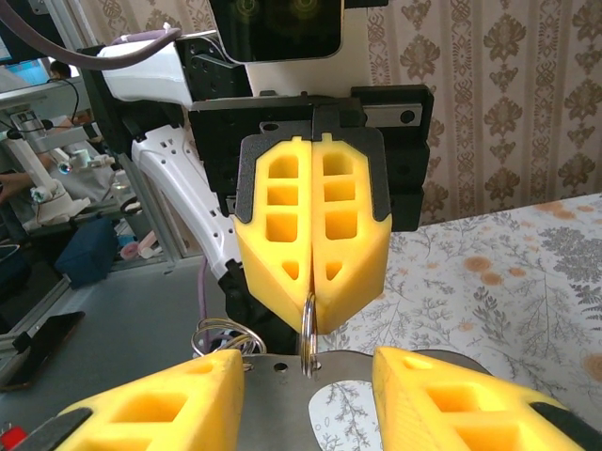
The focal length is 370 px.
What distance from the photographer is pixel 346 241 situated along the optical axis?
112 millimetres

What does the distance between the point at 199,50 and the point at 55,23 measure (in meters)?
0.493

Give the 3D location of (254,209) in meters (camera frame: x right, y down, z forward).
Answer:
(-0.016, -0.005, 0.119)

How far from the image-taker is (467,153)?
70.9 centimetres

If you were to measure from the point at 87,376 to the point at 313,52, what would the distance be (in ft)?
1.986

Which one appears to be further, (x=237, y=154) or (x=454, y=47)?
(x=454, y=47)

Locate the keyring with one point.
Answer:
(308,324)

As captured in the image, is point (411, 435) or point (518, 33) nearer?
point (411, 435)

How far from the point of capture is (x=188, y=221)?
1.441ft

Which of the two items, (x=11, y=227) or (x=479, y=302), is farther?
(x=11, y=227)

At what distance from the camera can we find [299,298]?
104 millimetres

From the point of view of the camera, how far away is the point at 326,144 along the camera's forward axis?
132 millimetres

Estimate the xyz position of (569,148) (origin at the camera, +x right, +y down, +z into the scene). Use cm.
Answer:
(51.2, -14.7, 69.9)

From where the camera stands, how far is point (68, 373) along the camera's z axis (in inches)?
22.23

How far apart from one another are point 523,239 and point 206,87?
0.553 meters

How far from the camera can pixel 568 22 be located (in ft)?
1.968

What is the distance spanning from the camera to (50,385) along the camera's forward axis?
54.8 centimetres

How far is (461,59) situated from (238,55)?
0.623 metres
